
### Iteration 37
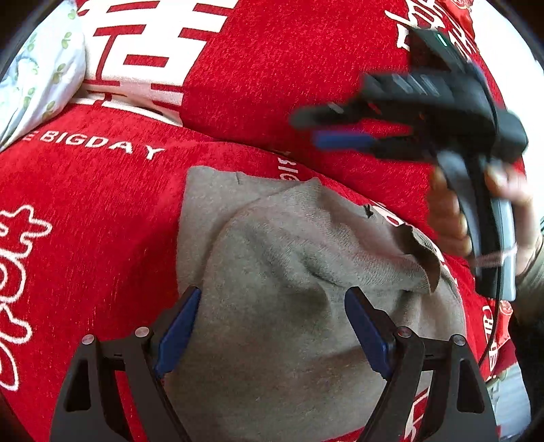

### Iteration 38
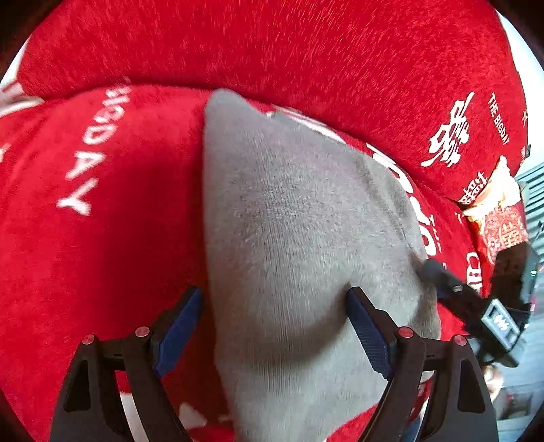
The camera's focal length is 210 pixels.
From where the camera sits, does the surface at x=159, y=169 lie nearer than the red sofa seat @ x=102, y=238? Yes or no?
no

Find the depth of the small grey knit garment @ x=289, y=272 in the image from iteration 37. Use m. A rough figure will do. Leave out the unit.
0.14

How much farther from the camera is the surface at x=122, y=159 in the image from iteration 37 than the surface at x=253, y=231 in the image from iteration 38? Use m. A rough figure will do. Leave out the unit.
0.07

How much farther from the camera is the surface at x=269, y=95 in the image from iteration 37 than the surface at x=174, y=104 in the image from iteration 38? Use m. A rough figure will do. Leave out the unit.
0.06

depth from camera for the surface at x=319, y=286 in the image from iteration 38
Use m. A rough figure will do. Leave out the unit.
0.11

